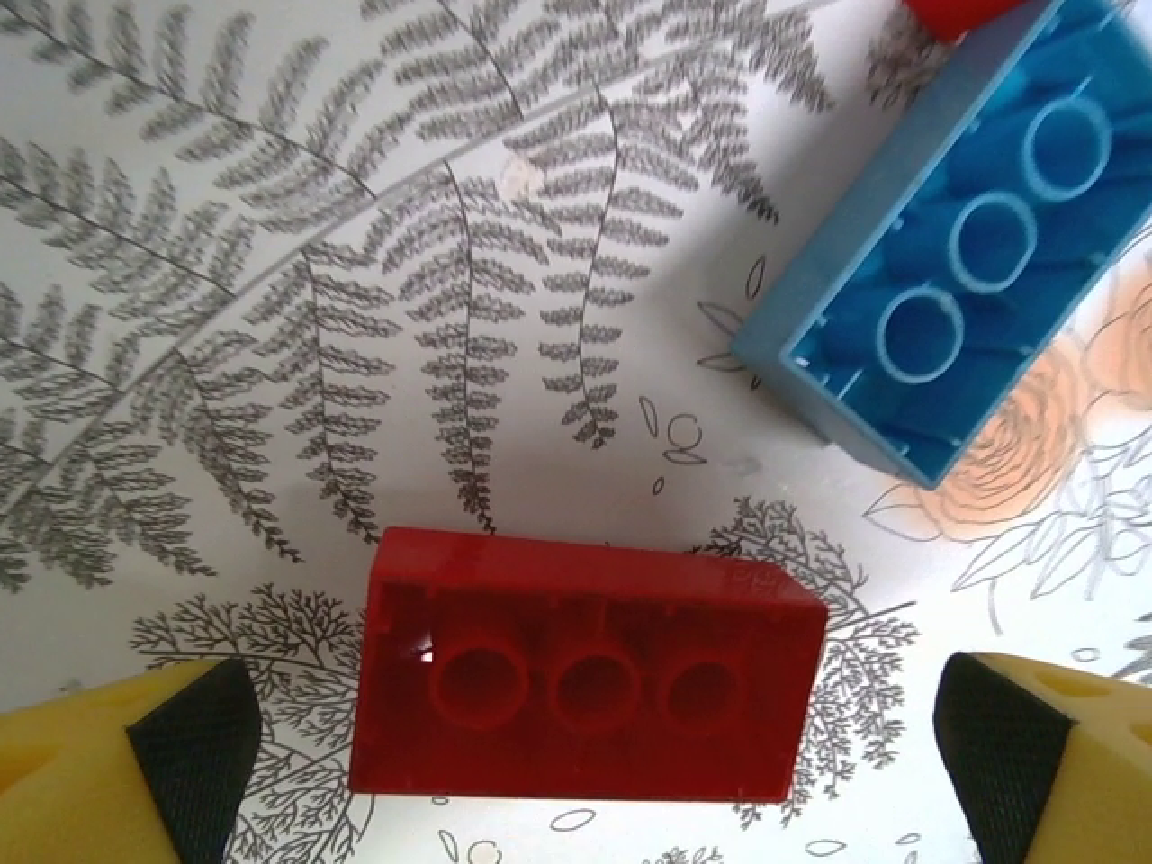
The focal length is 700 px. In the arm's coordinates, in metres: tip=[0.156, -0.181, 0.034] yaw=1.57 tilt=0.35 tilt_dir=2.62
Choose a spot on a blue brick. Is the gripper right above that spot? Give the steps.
Blue brick: at (954, 270)
Spot straight below the gripper: (589, 673)
Offset right in the image ~ 0.051 m
Offset up in the image ~ 0.055 m
Image right, in the arm's axes = (cos(yaw), sin(yaw)) = (cos(1.57), sin(1.57)) = (0.001, 1.000)
Image up, in the arm's axes = (-sin(yaw), cos(yaw)) = (-1.000, 0.001)
Move = offset right * image right + offset up * image up = 0.051 * (0.001, 1.000) + 0.055 * (-1.000, 0.001) = (-0.055, 0.051) m
Goal = tip + move = (0.156, -0.181) + (-0.055, 0.051) = (0.101, -0.130) m
Length of the move = sqrt((-0.055)**2 + 0.051**2) = 0.075 m
Lined up (within 0.02 m)? 0.075 >= 0.02, so no
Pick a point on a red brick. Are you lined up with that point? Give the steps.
Red brick: at (585, 693)
Spot straight below the gripper: (589, 673)
Offset right in the image ~ -0.001 m
Offset up in the image ~ -0.004 m
Image right, in the arm's axes = (cos(yaw), sin(yaw)) = (cos(1.57), sin(1.57)) = (0.001, 1.000)
Image up, in the arm's axes = (-sin(yaw), cos(yaw)) = (-1.000, 0.001)
Move = offset right * image right + offset up * image up = -0.001 * (0.001, 1.000) + (-0.004) * (-1.000, 0.001) = (0.004, -0.001) m
Goal = tip + move = (0.156, -0.181) + (0.004, -0.001) = (0.160, -0.182) m
Length of the move = sqrt(0.004**2 + (-0.001)**2) = 0.004 m
Lined up (within 0.02 m)? 0.004 < 0.02, so yes
